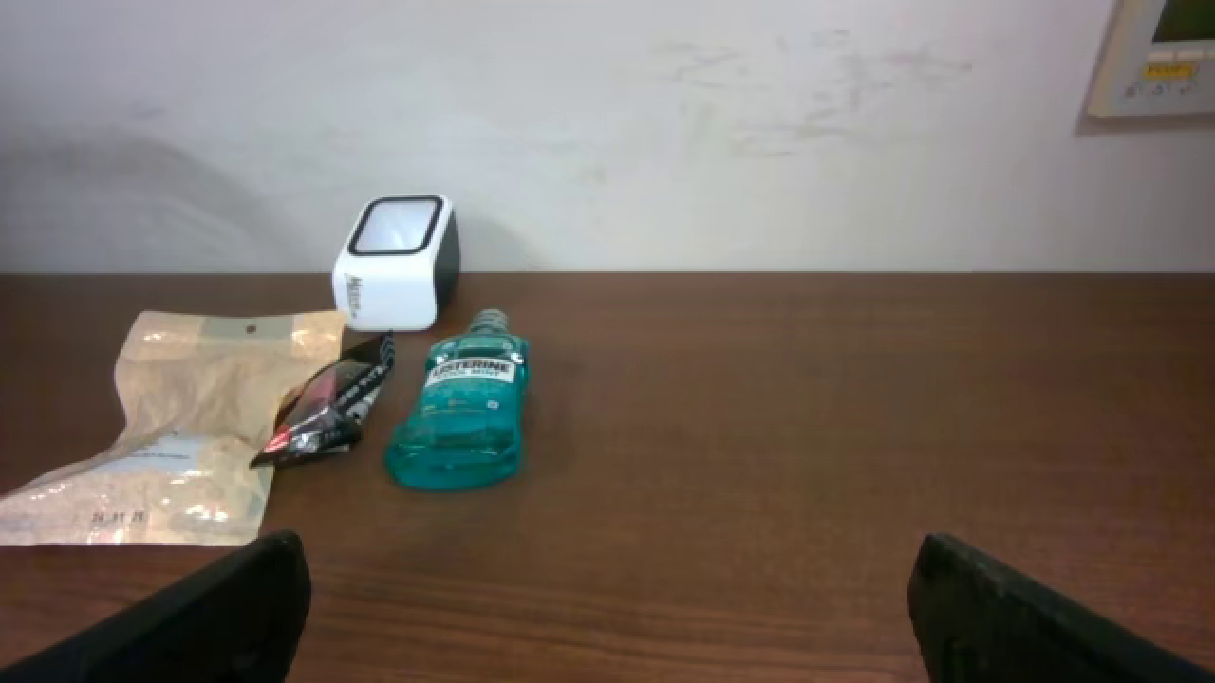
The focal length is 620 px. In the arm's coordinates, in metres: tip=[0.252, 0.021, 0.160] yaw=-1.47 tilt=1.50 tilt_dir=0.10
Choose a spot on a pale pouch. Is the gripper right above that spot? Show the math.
Pale pouch: at (171, 490)
Going straight down, the gripper lands: below the image
Gap right in the image ≈ -0.216 m
Gap up in the image ≈ 0.158 m
Image right, in the arm's axes = (cos(yaw), sin(yaw)) = (cos(-1.47), sin(-1.47)) = (0.101, -0.995)
Image up, in the arm's axes = (-sin(yaw), cos(yaw)) = (0.995, 0.101)
Move = gap right · image right + gap up · image up = -0.216 · (0.101, -0.995) + 0.158 · (0.995, 0.101) = (0.135, 0.231) m
New position = tip + move = (0.252, 0.021) + (0.135, 0.231) = (0.387, 0.252) m
Distance to move = √(0.135² + 0.231²) = 0.268 m
Lined up (within 0.02 m)? 0.268 ≥ 0.02, so no
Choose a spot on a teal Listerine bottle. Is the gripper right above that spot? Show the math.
Teal Listerine bottle: at (458, 443)
Going straight down, the gripper lands: below the image
Gap right in the image ≈ -0.090 m
Gap up in the image ≈ 0.214 m
Image right, in the arm's axes = (cos(yaw), sin(yaw)) = (cos(-1.47), sin(-1.47)) = (0.101, -0.995)
Image up, in the arm's axes = (-sin(yaw), cos(yaw)) = (0.995, 0.101)
Move = gap right · image right + gap up · image up = -0.090 · (0.101, -0.995) + 0.214 · (0.995, 0.101) = (0.204, 0.111) m
New position = tip + move = (0.252, 0.021) + (0.204, 0.111) = (0.456, 0.132) m
Distance to move = √(0.204² + 0.111²) = 0.232 m
Lined up (within 0.02 m)? 0.232 ≥ 0.02, so no
